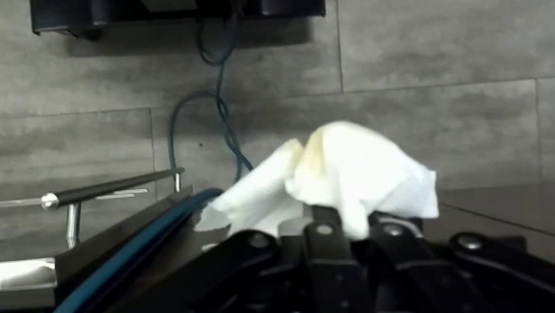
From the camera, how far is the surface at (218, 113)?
About 1102 mm.

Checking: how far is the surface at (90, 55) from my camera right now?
The depth is 1077 mm.

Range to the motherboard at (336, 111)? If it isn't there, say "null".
null

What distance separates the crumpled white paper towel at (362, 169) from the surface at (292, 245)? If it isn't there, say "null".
I'd say 39 mm.

